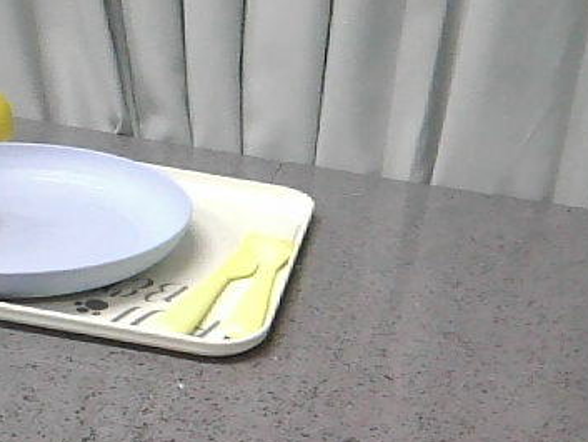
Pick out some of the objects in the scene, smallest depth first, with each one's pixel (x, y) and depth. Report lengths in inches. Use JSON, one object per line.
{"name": "yellow plastic utensil", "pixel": [185, 314], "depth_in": 19.1}
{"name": "yellow plastic utensil", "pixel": [247, 317], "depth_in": 19.3}

